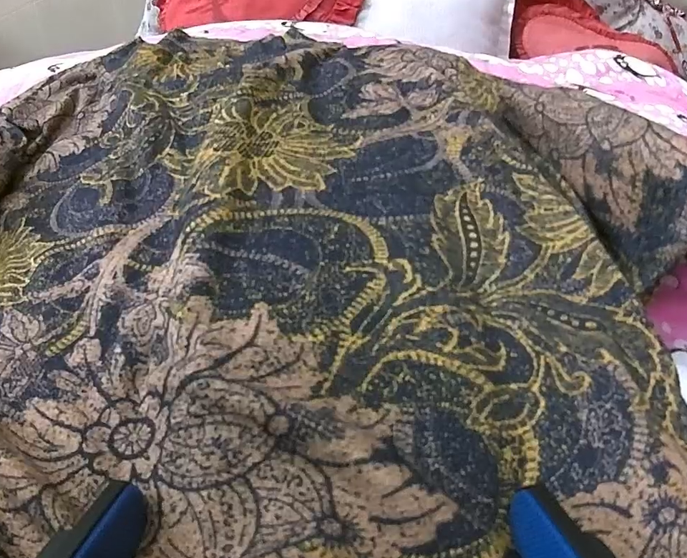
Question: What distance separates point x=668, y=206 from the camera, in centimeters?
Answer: 12.9 centimeters

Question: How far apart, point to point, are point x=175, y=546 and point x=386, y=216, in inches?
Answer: 5.3 inches

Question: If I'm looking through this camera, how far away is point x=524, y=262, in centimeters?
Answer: 15.7 centimeters

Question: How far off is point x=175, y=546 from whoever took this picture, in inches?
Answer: 3.2 inches

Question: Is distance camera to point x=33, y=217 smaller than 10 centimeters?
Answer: No

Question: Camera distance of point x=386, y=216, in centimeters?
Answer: 17.1 centimeters

